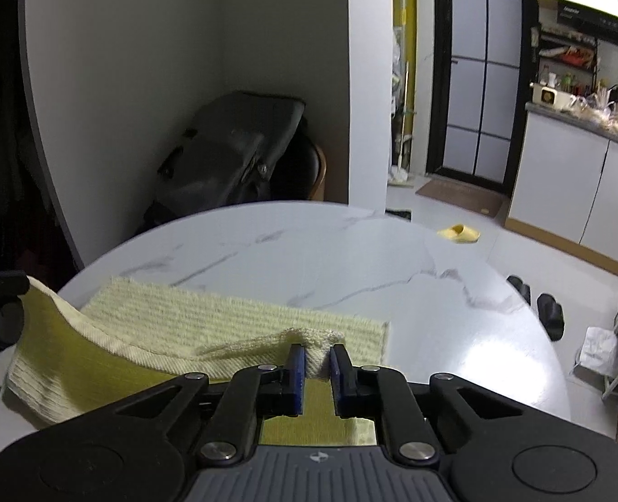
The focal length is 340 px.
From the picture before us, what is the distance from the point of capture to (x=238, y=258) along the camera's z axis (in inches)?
15.86

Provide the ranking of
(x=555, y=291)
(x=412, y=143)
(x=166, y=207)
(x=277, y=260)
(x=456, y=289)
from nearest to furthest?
1. (x=456, y=289)
2. (x=277, y=260)
3. (x=166, y=207)
4. (x=555, y=291)
5. (x=412, y=143)

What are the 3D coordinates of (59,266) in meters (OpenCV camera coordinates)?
(-1.312, 0.057, 1.426)

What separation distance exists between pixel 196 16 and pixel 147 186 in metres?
0.552

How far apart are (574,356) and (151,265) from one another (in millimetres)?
1447

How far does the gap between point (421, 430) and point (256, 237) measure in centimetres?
39.6

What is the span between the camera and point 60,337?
0.185 metres

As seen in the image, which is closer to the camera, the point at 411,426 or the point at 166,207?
the point at 411,426

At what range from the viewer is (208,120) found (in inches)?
33.49

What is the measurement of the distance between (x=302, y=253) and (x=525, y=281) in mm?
1443

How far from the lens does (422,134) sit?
2328 millimetres

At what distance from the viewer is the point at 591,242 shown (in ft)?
4.681

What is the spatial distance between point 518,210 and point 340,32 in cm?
153.8

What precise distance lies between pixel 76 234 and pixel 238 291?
72.3 cm

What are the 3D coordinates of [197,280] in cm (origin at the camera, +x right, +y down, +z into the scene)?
(-12.7, 3.2, 36.8)

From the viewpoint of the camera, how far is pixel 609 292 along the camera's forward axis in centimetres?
125.3

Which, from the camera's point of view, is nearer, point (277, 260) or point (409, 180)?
point (277, 260)

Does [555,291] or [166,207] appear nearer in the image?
[166,207]

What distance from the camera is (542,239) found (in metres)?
1.645

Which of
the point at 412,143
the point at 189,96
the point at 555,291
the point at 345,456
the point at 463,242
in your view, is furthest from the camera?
the point at 412,143

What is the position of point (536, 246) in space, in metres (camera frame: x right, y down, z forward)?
(1.305, -0.047, 1.632)

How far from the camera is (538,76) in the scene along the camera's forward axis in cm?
152.9

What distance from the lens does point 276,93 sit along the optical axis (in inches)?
35.13
